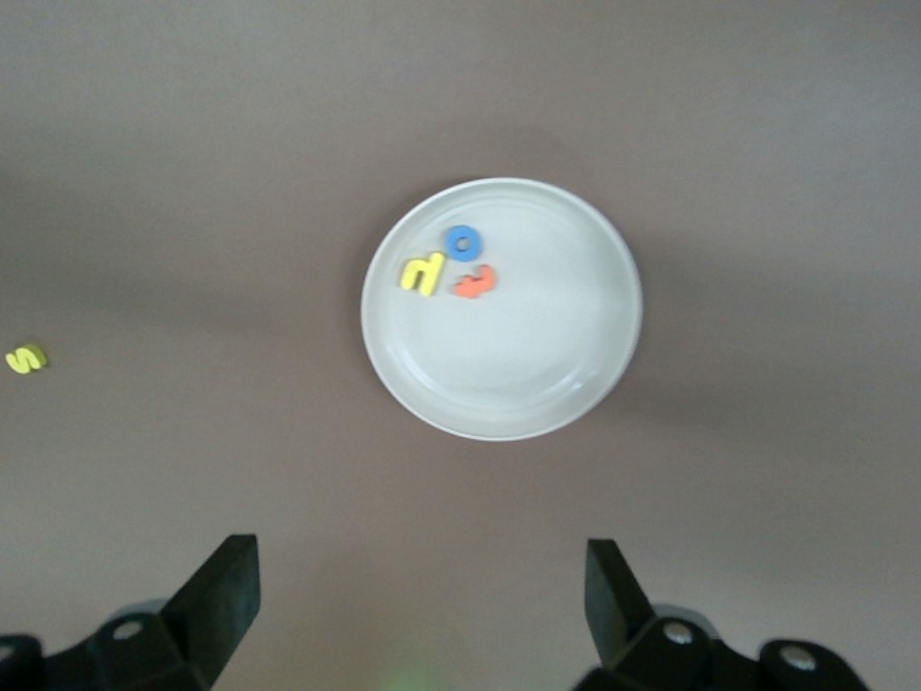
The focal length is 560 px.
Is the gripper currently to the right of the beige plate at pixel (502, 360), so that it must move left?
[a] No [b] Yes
a
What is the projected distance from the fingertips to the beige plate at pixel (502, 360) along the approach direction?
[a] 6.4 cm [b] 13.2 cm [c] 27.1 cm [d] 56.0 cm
c
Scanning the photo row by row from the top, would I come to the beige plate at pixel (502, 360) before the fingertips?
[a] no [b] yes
b
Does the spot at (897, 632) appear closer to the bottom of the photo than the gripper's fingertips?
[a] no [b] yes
b
